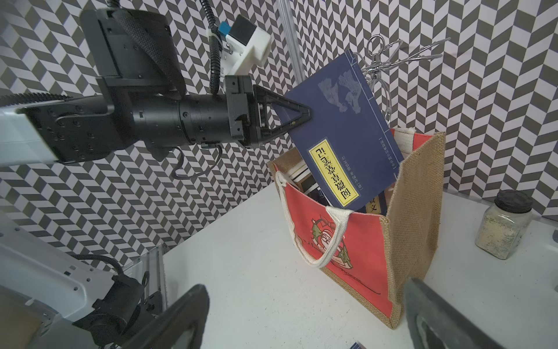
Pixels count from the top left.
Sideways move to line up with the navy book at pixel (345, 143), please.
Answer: right by 7.9cm
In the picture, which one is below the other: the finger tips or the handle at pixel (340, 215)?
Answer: the finger tips
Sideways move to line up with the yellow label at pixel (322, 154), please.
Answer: right by 4.5cm
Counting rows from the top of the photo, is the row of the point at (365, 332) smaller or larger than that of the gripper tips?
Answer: larger
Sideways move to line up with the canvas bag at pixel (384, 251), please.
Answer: right by 10.9cm
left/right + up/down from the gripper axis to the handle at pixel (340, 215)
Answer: right by 5.6cm; down by 4.7cm
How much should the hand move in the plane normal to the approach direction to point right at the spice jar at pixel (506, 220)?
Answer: right by 35.0cm; down by 10.6cm
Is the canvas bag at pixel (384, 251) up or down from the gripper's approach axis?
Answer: down
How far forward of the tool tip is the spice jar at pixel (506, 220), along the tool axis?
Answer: approx. 19.7cm
